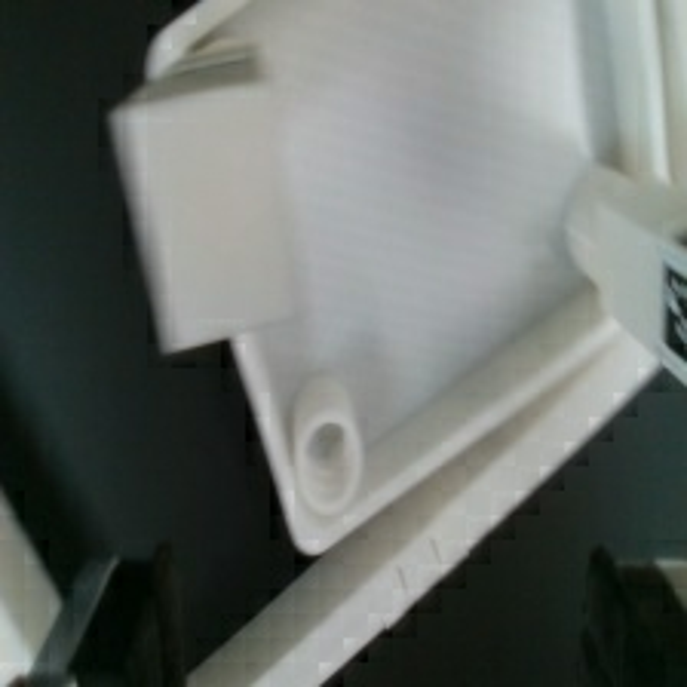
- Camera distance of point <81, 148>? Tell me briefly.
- About 21.6 cm.
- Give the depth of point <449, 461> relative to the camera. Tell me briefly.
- Estimated at 26.1 cm.
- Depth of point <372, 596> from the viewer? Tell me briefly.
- 25.9 cm.
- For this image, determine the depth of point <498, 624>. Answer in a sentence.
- It's 31.6 cm away.
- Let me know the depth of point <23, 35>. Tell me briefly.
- 20.3 cm, roughly.
